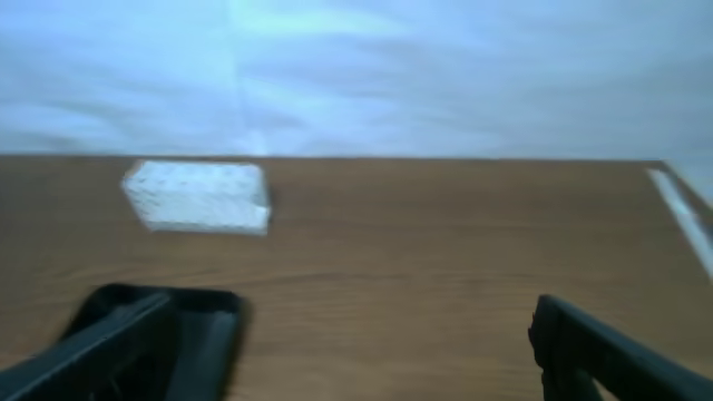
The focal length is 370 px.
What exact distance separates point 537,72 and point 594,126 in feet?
0.53

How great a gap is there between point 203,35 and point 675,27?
67.9 centimetres

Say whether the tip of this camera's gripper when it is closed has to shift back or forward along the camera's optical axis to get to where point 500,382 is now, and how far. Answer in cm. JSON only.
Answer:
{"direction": "forward", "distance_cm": 28.8}

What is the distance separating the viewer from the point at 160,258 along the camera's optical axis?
0.51 meters

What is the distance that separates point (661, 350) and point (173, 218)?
64.6 cm

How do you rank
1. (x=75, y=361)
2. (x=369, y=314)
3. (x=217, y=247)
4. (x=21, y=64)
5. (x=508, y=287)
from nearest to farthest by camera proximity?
1. (x=75, y=361)
2. (x=369, y=314)
3. (x=508, y=287)
4. (x=217, y=247)
5. (x=21, y=64)

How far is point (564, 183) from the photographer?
0.64m

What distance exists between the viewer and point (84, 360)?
6.8 centimetres

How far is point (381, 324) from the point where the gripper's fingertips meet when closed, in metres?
0.36

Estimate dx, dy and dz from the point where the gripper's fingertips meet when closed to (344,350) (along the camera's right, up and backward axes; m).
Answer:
(-0.012, -0.136, -0.314)

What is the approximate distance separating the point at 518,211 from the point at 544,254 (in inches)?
3.51

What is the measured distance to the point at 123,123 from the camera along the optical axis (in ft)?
2.09

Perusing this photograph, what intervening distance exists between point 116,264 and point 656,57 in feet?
2.77

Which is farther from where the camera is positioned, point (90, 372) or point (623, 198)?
point (623, 198)

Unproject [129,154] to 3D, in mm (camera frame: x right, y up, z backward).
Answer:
(-425, 94, -685)

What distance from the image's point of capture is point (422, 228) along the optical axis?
1.815 feet

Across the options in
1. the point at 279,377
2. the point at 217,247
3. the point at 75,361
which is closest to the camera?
the point at 75,361

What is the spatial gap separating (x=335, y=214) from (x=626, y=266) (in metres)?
0.42

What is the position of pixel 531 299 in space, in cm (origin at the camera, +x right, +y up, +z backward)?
(22.6, -12.2, -46.4)

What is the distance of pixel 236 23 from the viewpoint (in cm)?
52.5

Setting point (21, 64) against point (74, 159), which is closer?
point (21, 64)

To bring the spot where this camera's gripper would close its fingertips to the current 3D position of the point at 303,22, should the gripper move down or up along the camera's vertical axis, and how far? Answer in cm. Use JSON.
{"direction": "up", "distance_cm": 29.1}

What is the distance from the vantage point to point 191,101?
23.94 inches

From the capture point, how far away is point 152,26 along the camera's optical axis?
52.7cm

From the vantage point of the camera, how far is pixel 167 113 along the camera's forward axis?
0.62 metres

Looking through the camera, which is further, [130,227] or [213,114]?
[213,114]

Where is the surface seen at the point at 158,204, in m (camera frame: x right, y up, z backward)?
(-0.278, -0.001, -0.515)
